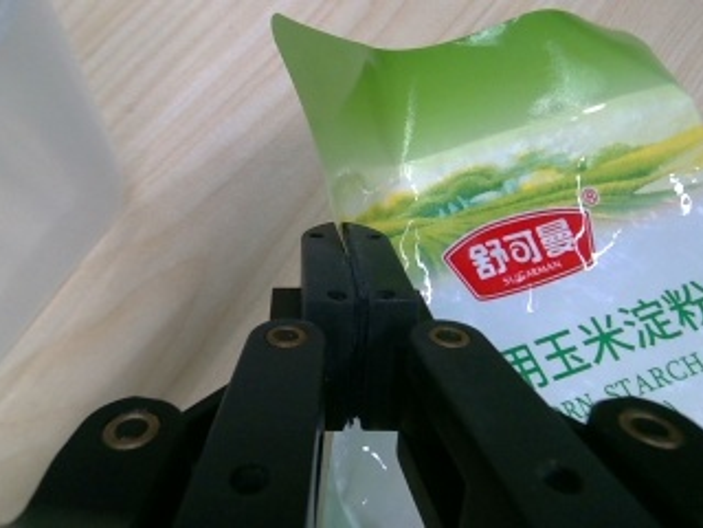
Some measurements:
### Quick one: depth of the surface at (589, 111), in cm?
around 15 centimetres

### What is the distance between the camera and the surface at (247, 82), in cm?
around 17 centimetres

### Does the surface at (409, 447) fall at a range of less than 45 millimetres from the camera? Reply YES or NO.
NO

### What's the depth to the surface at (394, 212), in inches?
around 5 inches

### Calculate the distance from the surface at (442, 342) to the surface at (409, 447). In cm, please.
around 2 centimetres

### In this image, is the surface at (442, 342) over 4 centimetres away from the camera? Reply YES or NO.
YES

